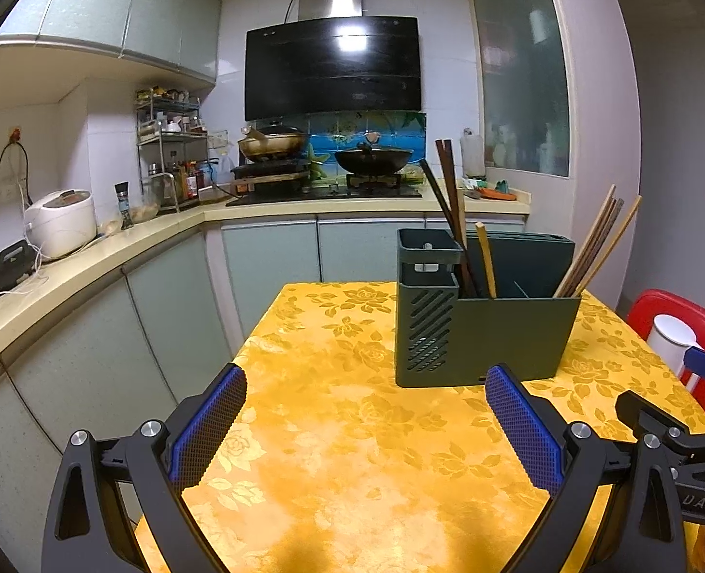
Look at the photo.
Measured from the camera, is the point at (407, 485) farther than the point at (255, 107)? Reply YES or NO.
NO
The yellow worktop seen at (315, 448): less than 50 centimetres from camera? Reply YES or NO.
YES
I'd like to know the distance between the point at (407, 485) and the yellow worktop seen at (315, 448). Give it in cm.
9 centimetres
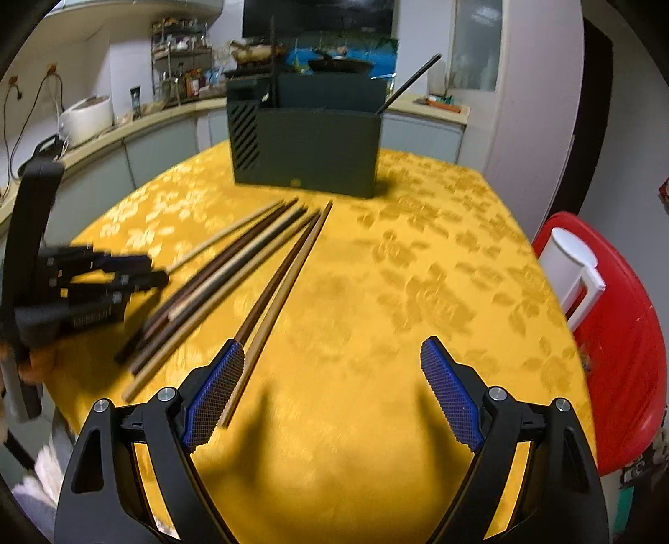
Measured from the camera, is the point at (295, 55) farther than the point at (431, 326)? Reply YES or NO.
YES
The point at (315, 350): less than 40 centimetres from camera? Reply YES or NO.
YES
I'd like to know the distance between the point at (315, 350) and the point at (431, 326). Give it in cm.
9 centimetres
